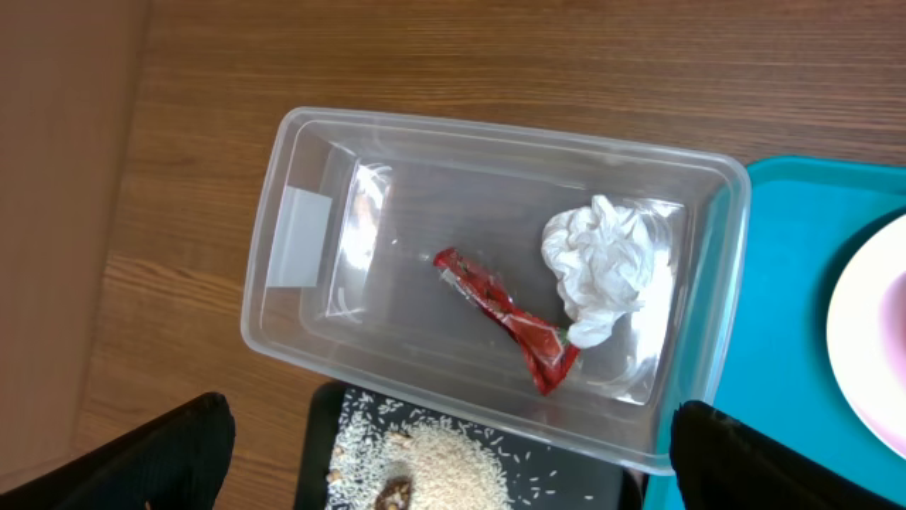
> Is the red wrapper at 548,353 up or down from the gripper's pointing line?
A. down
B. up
A
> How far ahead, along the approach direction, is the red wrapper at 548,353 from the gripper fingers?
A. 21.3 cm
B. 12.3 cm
A
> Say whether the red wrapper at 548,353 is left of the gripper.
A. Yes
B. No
B
